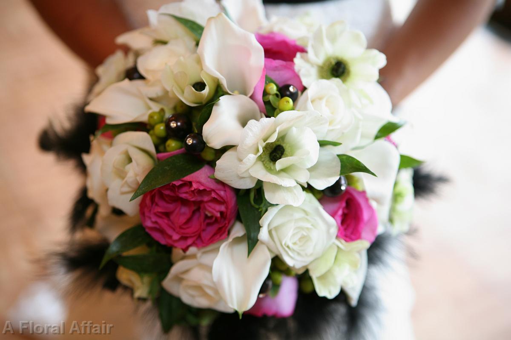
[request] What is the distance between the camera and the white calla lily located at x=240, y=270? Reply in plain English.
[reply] Along the camera's viewing axis, the white calla lily located at x=240, y=270 is 16.7 inches out.
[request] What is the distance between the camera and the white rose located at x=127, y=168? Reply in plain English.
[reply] Along the camera's viewing axis, the white rose located at x=127, y=168 is 16.8 inches out.
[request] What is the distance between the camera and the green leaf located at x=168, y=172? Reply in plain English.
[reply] Along the camera's viewing axis, the green leaf located at x=168, y=172 is 16.2 inches out.
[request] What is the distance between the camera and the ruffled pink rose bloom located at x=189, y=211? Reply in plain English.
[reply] Along the camera's viewing axis, the ruffled pink rose bloom located at x=189, y=211 is 16.4 inches out.
